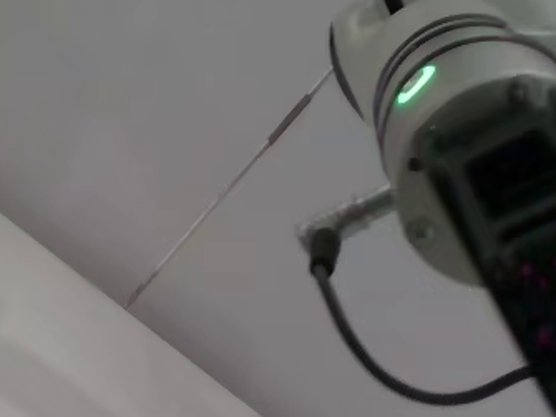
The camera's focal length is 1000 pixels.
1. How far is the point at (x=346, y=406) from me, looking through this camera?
That's 78.9 cm.
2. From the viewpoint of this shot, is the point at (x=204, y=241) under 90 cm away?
Yes.
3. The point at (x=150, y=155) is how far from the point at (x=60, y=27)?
~10.5 cm
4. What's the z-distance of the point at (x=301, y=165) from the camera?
Around 70.9 cm.
